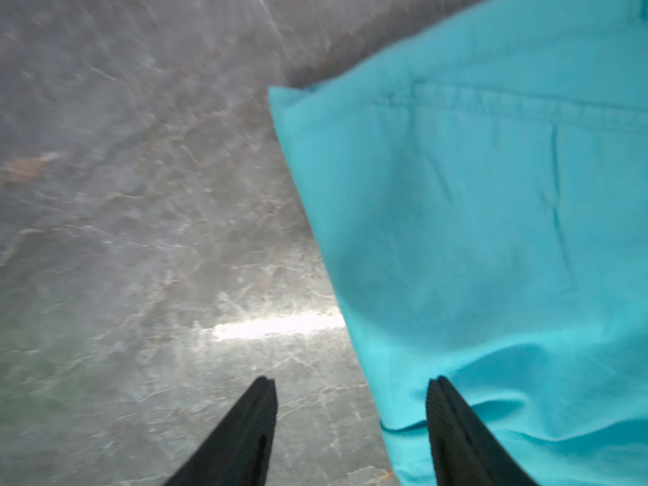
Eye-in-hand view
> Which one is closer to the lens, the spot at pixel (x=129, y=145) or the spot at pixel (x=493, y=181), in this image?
the spot at pixel (x=493, y=181)
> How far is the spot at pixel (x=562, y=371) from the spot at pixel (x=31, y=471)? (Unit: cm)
33.7 cm
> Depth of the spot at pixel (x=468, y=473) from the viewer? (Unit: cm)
6.5 cm
